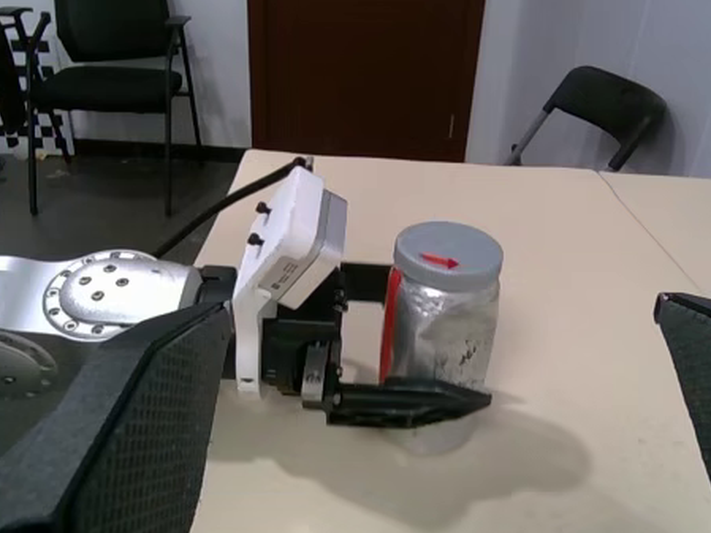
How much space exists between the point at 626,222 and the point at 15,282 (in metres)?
0.50

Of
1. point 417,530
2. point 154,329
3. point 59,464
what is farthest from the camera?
point 417,530

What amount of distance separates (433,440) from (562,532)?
0.07 m

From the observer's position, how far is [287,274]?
24.9 centimetres

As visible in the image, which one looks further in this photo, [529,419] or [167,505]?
[529,419]

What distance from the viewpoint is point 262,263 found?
248 mm

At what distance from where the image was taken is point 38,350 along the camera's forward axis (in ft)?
0.89

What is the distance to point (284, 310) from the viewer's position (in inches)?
10.87

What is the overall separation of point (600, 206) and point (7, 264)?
513mm

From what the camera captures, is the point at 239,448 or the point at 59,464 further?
the point at 239,448

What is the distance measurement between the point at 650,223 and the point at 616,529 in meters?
0.37

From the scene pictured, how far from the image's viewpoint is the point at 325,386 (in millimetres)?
273

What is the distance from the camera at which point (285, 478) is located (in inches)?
11.74

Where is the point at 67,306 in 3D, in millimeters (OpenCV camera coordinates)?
(-125, 17, 278)

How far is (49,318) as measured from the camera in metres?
0.27

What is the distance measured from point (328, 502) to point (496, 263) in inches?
5.28

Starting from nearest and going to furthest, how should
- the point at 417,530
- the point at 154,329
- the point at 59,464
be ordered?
the point at 59,464 < the point at 154,329 < the point at 417,530

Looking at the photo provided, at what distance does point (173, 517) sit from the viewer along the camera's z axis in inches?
3.05

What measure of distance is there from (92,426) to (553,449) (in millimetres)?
296

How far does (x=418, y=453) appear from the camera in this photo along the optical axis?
0.32 metres

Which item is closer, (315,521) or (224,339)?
(224,339)

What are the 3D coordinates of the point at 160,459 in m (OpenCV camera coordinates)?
(-0.023, 0.023, 0.075)

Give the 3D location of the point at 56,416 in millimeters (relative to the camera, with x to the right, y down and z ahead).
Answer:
(-31, 16, 67)
